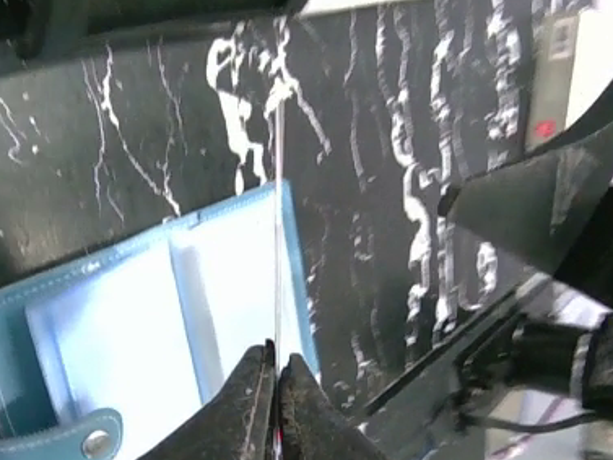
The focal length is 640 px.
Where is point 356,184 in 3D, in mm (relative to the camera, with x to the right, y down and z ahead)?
(27, -25, 356)

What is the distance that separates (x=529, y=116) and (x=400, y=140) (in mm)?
208

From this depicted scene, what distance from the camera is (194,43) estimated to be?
25.7 centimetres

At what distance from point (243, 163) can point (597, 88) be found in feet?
1.323

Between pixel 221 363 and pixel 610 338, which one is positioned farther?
pixel 610 338

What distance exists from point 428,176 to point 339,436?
1.130 feet

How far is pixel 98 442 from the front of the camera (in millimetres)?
199

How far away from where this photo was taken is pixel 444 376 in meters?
0.468

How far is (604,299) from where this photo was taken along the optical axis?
0.870ft

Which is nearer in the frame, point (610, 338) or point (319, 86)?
point (319, 86)

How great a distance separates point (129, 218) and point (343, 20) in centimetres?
16.3

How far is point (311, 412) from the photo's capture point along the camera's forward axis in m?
0.099

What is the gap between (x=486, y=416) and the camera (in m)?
0.522

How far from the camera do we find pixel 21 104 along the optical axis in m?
0.203

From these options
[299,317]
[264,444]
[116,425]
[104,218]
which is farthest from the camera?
[299,317]

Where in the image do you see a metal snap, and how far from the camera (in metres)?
[96,444], 0.198 metres

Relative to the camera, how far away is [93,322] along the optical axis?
0.207 meters

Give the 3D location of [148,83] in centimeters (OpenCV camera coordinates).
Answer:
(-5.9, -5.5, 24.2)
